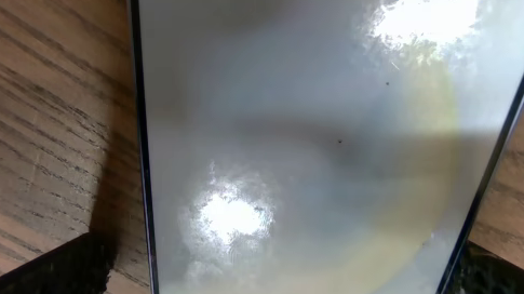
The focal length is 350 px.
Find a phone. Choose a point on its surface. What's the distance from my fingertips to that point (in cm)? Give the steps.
Where the fingertips would meet: at (273, 253), depth ≈ 9.5 cm
Phone: at (338, 49), depth ≈ 7.3 cm
Ahead = object depth - fingertip depth = 7.3 - 9.5 = -2.2 cm
Right of the fingertips ≈ 1.4 cm
Down from the fingertips ≈ -5.0 cm
Distance = √(ahead² + right² + down²) = √((-2.2)² + 1.4² + (-5.0)²) = 5.6 cm
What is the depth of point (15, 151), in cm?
8.4
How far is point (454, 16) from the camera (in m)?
0.07
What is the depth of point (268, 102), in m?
0.08
